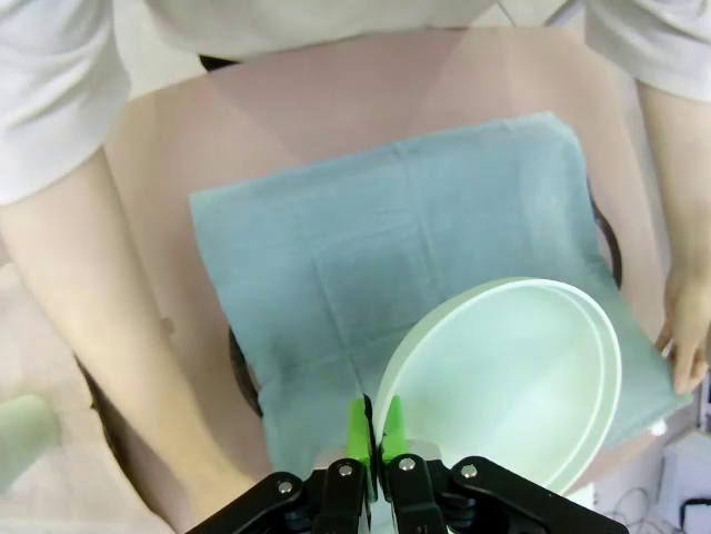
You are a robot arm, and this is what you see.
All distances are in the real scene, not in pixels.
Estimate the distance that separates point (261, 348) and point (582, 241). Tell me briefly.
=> approx 13.7 in
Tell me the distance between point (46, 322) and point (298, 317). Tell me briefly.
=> Roughly 10.3 in in a straight line.
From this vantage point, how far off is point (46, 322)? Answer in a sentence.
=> That's 12.7 in.
